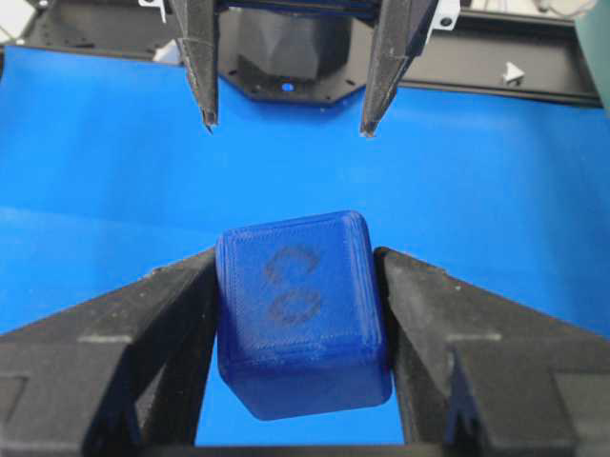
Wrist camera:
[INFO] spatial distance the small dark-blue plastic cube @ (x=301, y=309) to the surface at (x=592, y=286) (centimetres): 51
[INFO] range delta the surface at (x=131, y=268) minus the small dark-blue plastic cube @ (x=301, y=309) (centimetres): 39
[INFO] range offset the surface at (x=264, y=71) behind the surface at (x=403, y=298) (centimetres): 56
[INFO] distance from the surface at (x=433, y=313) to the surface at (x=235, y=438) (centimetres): 37
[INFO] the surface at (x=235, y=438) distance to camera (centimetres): 44
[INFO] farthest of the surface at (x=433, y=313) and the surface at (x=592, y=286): surface at (x=592, y=286)
